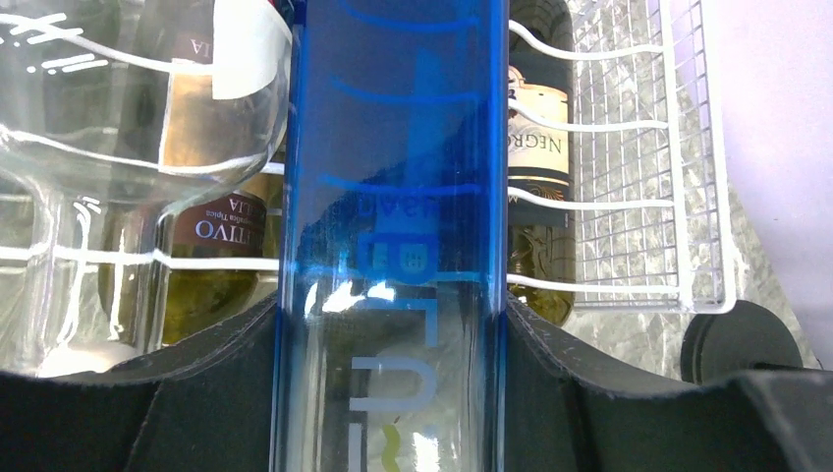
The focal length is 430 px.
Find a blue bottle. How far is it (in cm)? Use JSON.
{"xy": [389, 378], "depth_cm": 10.1}
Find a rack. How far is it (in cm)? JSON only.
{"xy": [654, 246], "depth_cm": 20.9}
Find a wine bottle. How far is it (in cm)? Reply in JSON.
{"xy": [542, 226], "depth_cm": 23.1}
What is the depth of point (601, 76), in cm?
36.2
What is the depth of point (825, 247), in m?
0.372
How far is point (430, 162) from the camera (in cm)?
10.7
